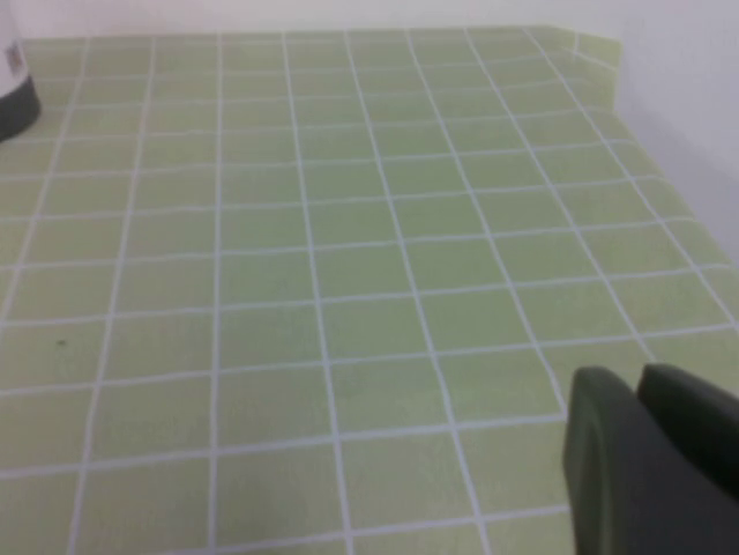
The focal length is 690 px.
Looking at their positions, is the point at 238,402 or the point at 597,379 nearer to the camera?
the point at 597,379

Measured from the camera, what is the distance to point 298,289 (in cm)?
35.3

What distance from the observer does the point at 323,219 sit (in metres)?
0.394

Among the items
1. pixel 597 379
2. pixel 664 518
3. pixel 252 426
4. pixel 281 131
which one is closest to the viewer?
pixel 664 518

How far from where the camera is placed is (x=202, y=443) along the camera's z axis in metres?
0.287

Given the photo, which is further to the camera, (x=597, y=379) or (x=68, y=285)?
(x=68, y=285)

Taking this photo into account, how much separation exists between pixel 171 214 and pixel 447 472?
21.5cm

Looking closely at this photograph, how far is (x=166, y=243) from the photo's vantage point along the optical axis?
1.234 feet

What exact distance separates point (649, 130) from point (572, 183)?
119mm

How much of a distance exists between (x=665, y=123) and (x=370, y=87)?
0.208 m

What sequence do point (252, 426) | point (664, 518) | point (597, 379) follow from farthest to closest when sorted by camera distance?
1. point (252, 426)
2. point (597, 379)
3. point (664, 518)

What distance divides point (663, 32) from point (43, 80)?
1.425 ft

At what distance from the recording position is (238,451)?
0.934 feet

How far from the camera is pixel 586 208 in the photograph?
410 mm

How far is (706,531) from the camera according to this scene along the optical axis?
0.221ft

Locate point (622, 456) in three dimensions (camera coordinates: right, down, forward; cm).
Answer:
(3.3, 2.1, 8.8)

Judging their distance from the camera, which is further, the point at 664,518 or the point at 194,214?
the point at 194,214

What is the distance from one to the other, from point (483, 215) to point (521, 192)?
3.5 cm

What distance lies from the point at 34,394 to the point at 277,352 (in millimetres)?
106

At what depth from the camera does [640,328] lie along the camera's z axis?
342 millimetres

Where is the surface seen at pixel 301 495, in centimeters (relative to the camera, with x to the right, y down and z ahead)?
(-2.2, 8.2, 27.1)

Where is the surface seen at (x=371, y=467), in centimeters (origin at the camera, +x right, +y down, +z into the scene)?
(0.5, 7.4, 28.1)

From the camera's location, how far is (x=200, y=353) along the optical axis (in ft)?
1.055
